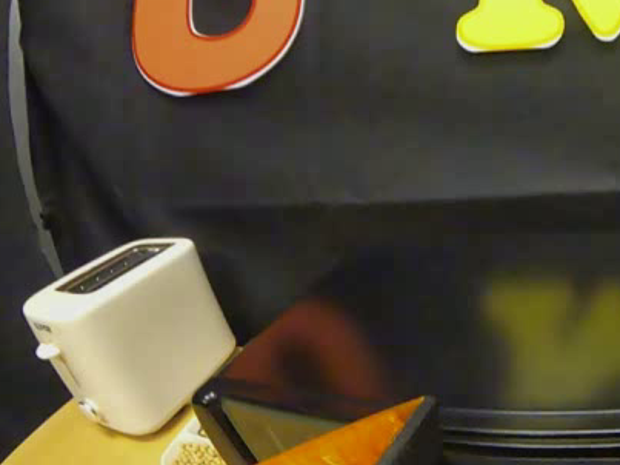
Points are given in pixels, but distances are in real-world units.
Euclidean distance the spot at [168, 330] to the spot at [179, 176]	0.210 meters
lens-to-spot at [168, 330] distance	0.486 meters
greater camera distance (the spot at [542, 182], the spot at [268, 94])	the spot at [268, 94]
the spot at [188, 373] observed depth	0.496 meters
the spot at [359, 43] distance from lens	0.469 meters
